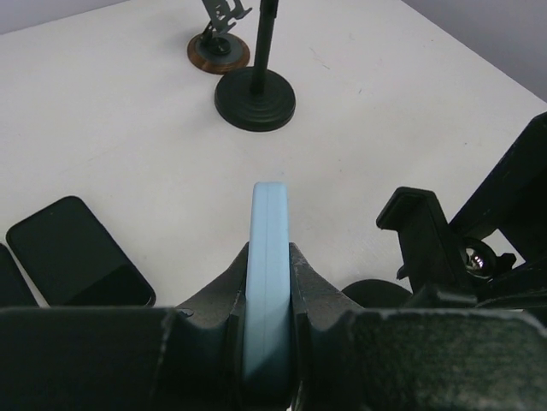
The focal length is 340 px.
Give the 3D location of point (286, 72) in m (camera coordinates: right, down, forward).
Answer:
(0.017, -0.210, 0.507)

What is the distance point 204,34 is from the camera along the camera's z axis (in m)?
0.481

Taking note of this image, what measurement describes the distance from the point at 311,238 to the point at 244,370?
29.8cm

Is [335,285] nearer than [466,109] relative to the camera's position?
Yes

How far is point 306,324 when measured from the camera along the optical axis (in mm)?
63

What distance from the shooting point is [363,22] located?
0.607 metres

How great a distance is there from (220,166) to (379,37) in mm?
404

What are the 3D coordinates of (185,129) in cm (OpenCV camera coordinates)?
(-11.4, -10.3, 42.4)

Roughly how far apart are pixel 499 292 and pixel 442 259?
0.044 meters

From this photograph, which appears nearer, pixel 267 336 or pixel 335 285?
pixel 267 336

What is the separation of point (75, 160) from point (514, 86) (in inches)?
27.49

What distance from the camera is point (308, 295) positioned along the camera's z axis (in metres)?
0.087

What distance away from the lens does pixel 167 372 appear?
38 millimetres

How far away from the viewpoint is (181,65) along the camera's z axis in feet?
1.572

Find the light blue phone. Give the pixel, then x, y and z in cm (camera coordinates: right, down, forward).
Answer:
(269, 231), at (-0.2, 0.7, 11.0)

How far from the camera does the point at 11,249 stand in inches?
12.30

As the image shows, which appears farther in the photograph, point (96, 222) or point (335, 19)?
point (335, 19)

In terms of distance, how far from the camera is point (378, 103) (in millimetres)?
505
